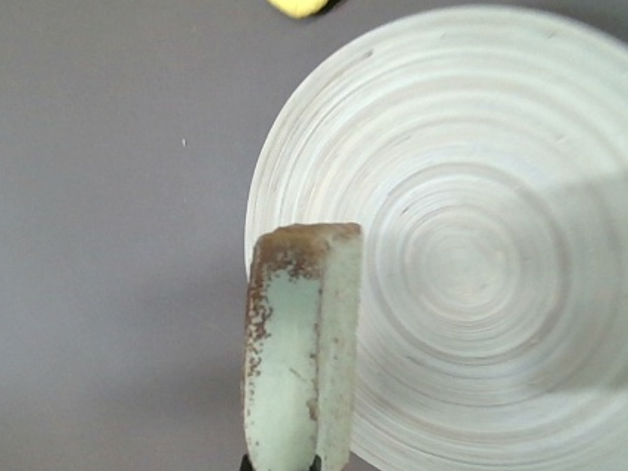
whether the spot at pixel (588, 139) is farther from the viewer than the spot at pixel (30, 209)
No.
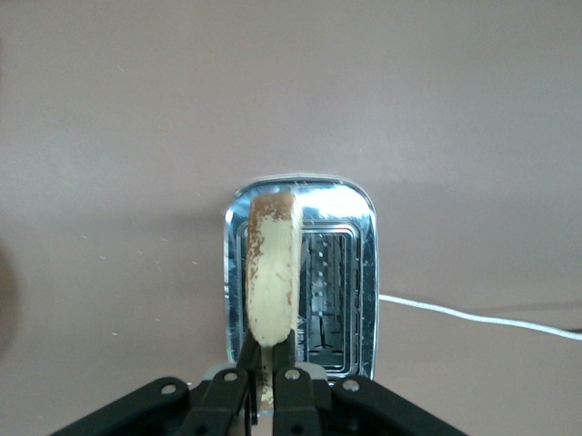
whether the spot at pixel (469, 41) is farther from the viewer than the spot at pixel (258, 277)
Yes.
